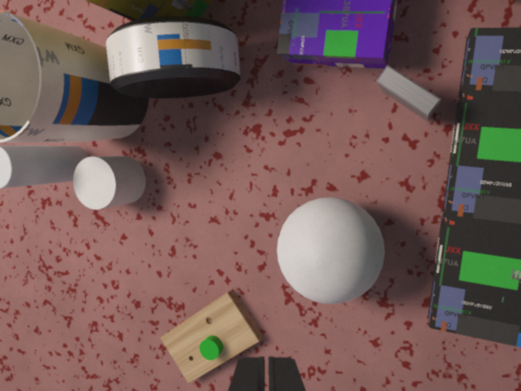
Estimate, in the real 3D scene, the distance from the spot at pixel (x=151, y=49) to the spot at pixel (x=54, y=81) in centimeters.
6.2 cm

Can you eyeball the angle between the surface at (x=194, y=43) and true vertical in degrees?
44°

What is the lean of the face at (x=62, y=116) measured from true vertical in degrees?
1°

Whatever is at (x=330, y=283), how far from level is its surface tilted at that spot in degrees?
24°

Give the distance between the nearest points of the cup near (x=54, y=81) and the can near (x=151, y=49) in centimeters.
0.7 cm

